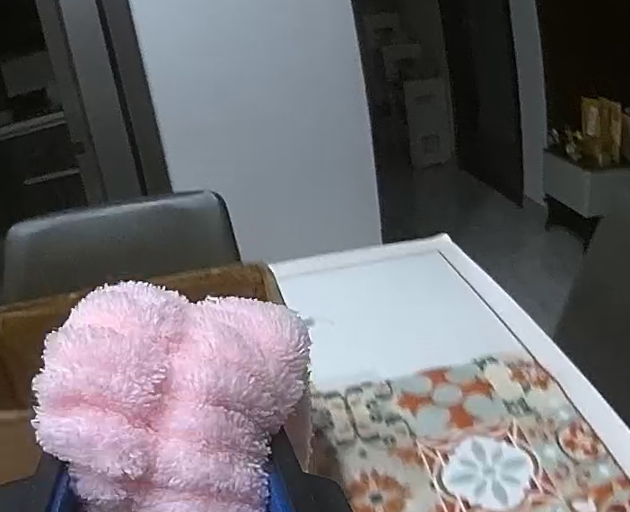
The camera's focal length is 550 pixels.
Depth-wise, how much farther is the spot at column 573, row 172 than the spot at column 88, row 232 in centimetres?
146.4 centimetres

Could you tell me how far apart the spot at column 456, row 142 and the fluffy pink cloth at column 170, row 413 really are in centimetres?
378.7 centimetres

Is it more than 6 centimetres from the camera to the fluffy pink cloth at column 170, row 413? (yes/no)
Yes

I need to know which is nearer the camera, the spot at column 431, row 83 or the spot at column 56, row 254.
The spot at column 56, row 254

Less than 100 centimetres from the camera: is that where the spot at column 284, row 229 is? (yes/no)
No

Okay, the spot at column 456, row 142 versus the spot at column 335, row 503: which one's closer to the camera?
The spot at column 335, row 503

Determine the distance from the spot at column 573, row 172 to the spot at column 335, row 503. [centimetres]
246.4 centimetres

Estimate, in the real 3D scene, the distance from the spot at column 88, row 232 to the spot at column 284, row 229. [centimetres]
89.3 centimetres

